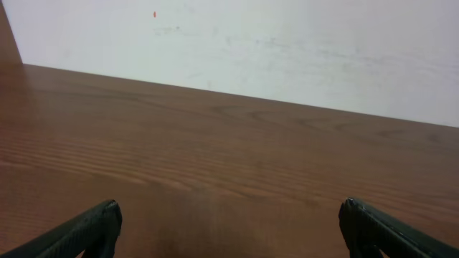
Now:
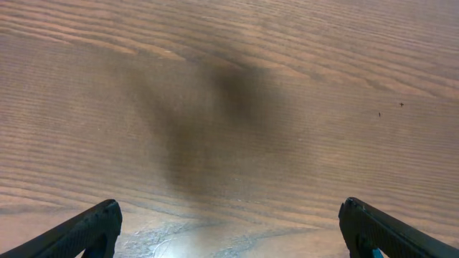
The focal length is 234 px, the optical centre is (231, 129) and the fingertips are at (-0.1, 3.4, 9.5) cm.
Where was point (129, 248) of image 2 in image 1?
out of view
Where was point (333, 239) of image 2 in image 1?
out of view
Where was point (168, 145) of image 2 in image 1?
out of view
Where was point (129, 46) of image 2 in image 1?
[143, 178]
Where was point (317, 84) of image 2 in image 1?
[314, 209]
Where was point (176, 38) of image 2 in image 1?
[185, 173]
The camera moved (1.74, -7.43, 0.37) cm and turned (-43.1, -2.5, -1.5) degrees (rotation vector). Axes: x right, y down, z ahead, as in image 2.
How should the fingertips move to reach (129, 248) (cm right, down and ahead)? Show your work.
Match in image 1: out of view, so can't triangulate
Depth by eye ≈ 22.7 cm
Right of the camera ≈ -10.0 cm
Down from the camera ≈ 11.7 cm
From the fingertips = (right, down, depth) − fingertips = (-10.0, 11.7, 22.7) − (-0.1, 3.4, 9.5) = (-9.9, 8.3, 13.2) cm
Would the fingertips close on that exact spot? no
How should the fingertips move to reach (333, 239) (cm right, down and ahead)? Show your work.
Match in image 1: out of view, so can't triangulate
Depth by eye ≈ 25.2 cm
Right of the camera ≈ 11.2 cm
Down from the camera ≈ 12.0 cm
From the fingertips = (right, down, depth) − fingertips = (11.2, 12.0, 25.2) − (-0.1, 3.4, 9.5) = (11.3, 8.6, 15.7) cm
Would the fingertips close on that exact spot? no
